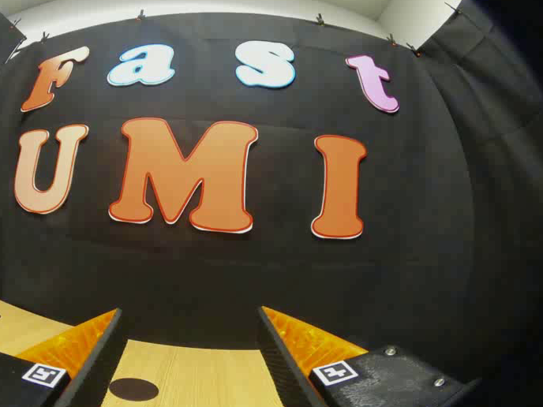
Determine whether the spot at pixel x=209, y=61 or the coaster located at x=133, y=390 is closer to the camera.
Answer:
the coaster located at x=133, y=390
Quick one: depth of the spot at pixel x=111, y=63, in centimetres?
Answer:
roughly 58.8 centimetres
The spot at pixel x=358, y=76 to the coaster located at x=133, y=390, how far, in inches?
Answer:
roughly 42.1 inches
